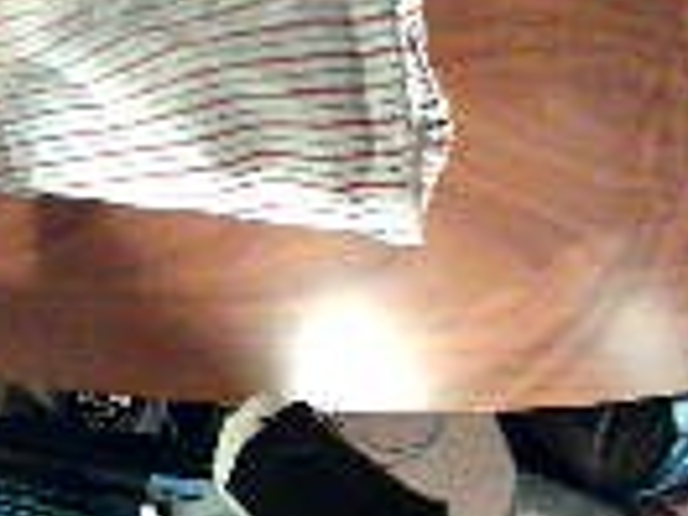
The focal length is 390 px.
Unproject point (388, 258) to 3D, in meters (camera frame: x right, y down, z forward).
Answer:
(0.014, 0.000, 0.131)

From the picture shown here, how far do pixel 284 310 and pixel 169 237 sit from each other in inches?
1.81

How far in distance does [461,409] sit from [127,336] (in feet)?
0.43

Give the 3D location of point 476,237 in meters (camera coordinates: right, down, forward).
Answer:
(0.042, -0.007, 0.132)

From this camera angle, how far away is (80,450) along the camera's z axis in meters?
0.23

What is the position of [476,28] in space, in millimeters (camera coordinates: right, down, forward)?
(44, -65, 112)

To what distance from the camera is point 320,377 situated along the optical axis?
14.4 cm

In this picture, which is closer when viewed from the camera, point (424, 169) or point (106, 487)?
point (424, 169)

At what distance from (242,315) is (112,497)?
233mm

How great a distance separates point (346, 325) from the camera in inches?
5.41

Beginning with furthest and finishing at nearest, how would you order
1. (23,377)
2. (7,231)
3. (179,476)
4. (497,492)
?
(497,492) > (179,476) > (23,377) > (7,231)

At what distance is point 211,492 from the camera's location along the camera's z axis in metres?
0.23

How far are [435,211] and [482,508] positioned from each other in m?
1.47

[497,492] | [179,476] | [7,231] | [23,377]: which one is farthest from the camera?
[497,492]

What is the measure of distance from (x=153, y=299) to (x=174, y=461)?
178mm

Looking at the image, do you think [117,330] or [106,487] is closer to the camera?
[117,330]

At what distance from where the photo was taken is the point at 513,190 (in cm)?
12.8

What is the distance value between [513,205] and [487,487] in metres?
1.37

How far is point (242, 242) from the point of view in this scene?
4.90 inches

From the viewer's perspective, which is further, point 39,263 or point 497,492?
point 497,492

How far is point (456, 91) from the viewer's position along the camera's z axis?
117 mm

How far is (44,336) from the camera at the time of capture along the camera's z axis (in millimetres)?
127

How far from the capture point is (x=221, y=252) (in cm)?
12.5
